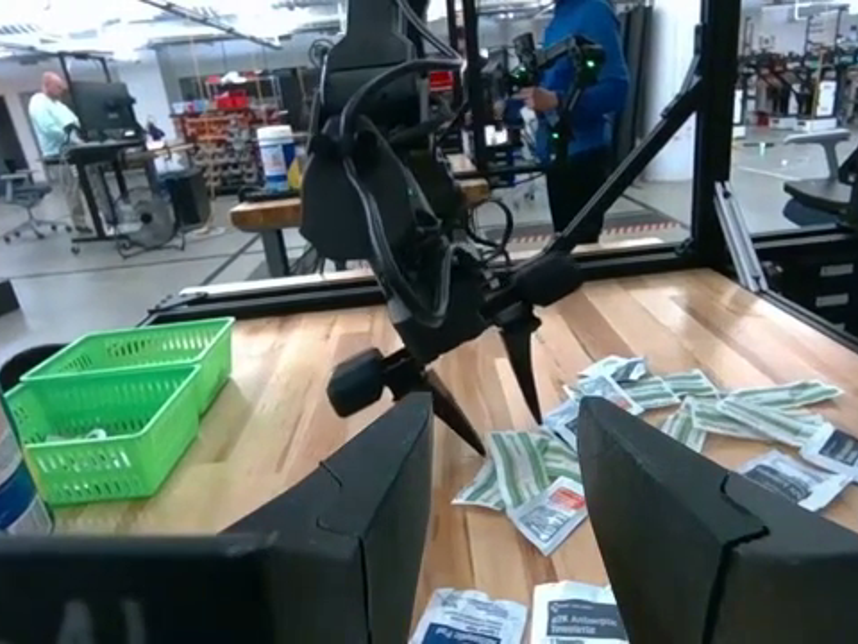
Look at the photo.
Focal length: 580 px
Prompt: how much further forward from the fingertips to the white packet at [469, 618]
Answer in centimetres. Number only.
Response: 12.8

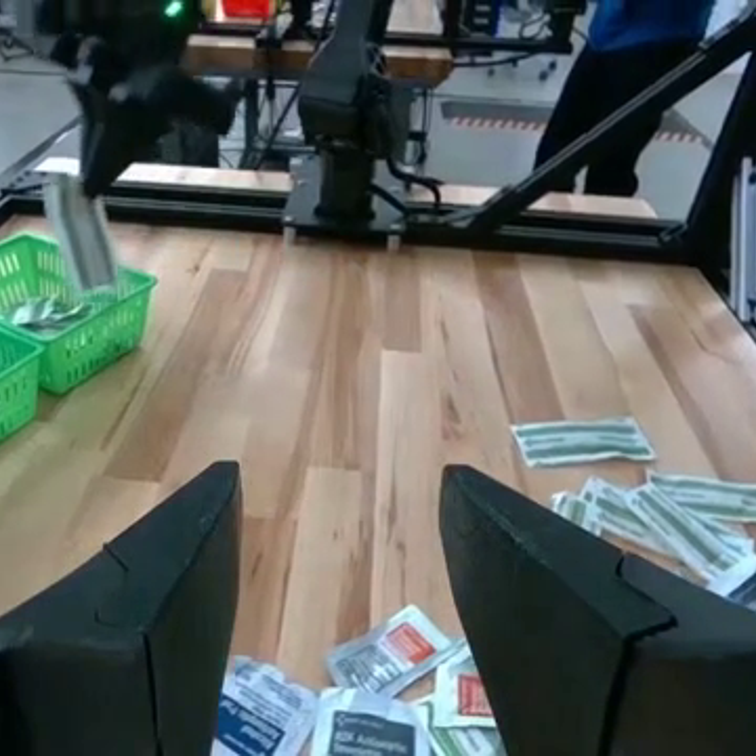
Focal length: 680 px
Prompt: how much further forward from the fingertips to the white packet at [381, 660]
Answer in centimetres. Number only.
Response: 17.0

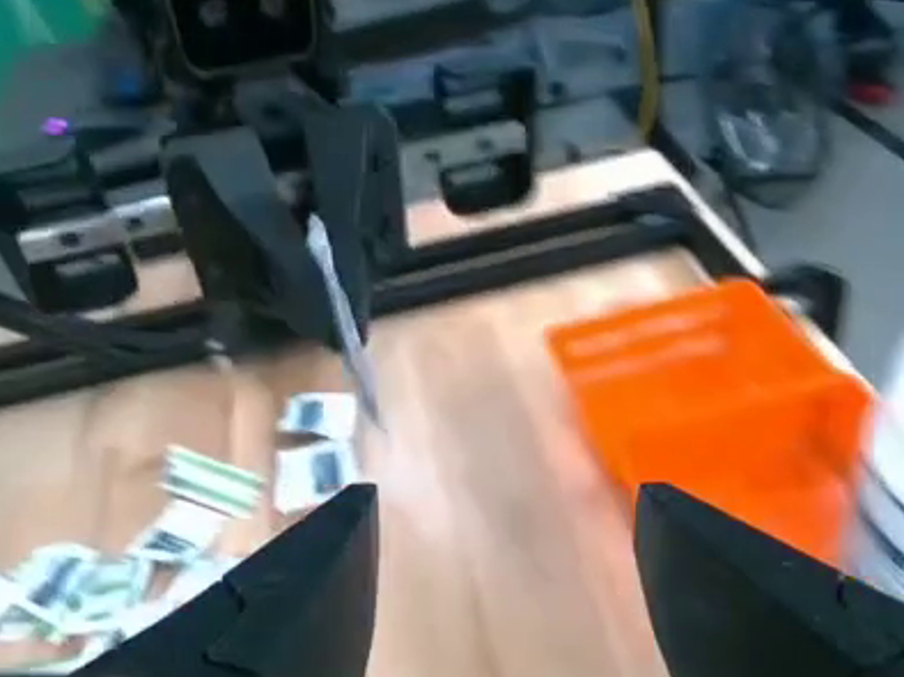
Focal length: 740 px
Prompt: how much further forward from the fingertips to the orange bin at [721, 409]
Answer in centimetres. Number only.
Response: 30.8

